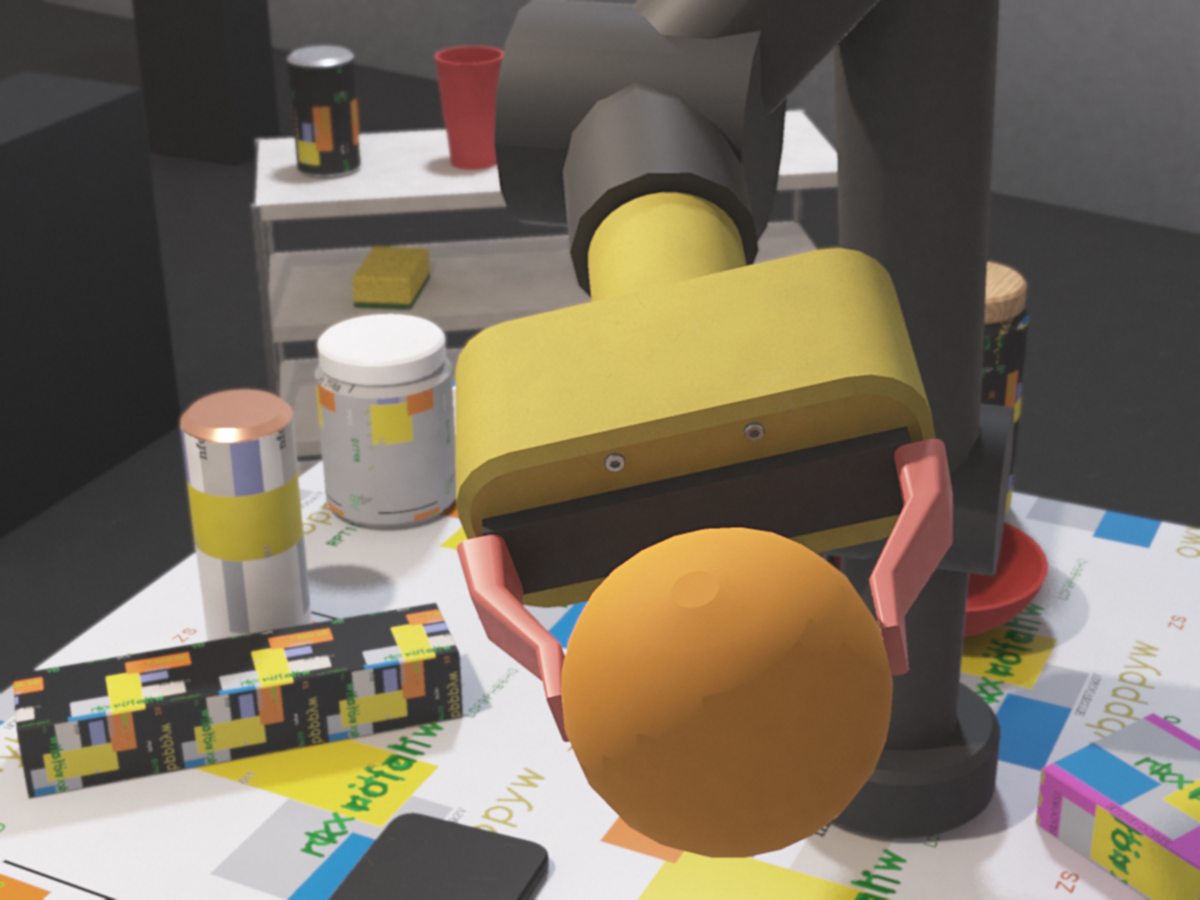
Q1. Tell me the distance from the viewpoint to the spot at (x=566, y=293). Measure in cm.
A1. around 200.4 centimetres

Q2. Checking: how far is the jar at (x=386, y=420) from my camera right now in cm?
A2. around 104.4 centimetres

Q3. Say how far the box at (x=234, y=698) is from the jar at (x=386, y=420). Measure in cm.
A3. around 22.5 centimetres

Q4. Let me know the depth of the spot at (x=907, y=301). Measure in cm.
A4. around 68.3 centimetres

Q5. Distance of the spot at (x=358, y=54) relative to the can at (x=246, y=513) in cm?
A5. around 415.3 centimetres

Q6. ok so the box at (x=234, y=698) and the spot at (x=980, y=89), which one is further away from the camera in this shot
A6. the box at (x=234, y=698)

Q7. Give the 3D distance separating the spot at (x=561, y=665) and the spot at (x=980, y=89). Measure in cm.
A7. around 28.7 centimetres

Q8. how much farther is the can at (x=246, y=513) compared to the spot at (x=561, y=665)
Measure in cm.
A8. around 47.5 centimetres

